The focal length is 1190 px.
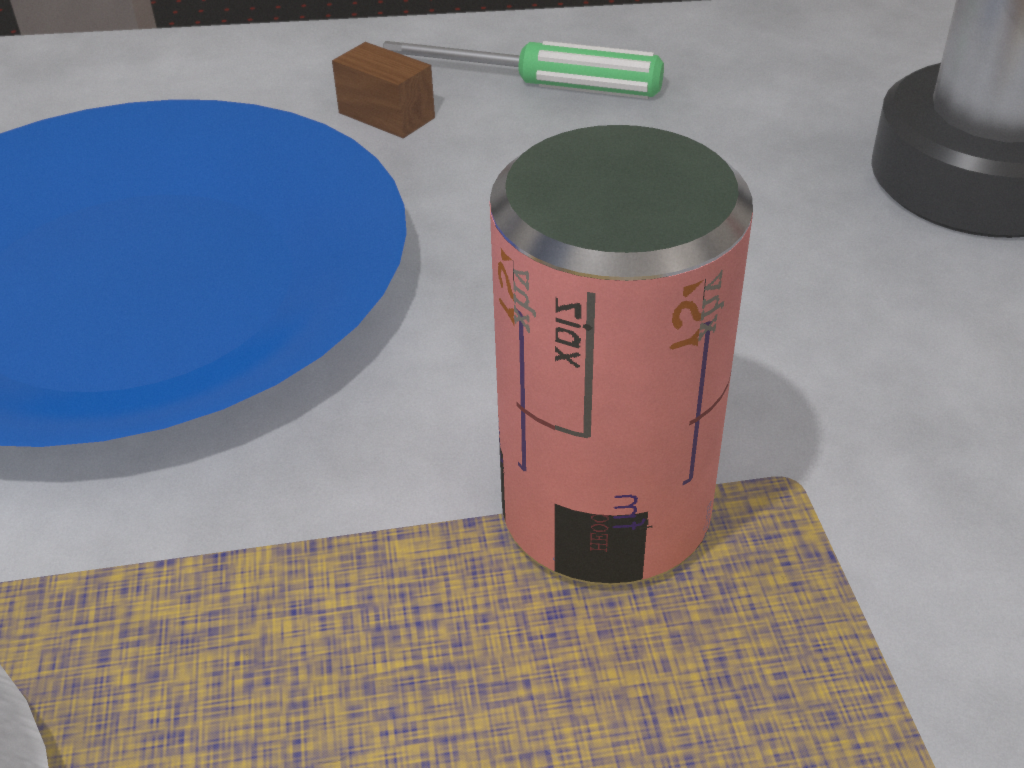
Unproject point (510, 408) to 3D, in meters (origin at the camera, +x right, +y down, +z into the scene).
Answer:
(0.000, 0.007, 0.328)

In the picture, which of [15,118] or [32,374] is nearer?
[32,374]

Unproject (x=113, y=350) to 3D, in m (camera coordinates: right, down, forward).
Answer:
(-0.147, -0.012, 0.439)

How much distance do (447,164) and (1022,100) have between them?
23.9 cm

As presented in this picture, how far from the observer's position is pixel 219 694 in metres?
0.33

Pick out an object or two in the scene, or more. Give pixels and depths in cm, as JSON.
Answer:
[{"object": "screwdriver", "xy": [564, 66], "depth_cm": 57.1}, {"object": "plate", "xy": [178, 261], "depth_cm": 47.9}]

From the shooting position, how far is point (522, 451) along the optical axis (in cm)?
33.3

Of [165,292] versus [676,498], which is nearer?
[676,498]

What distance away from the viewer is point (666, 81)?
58.9 cm

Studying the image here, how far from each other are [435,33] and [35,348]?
0.29 metres

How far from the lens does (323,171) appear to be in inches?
19.82

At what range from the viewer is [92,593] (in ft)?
1.18

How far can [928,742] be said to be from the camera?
318 mm

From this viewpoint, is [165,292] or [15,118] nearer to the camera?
[165,292]

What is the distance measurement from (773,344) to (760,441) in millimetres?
52

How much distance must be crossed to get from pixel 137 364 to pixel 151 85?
222mm

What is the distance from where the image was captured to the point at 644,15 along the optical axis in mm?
643

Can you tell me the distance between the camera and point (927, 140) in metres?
0.48
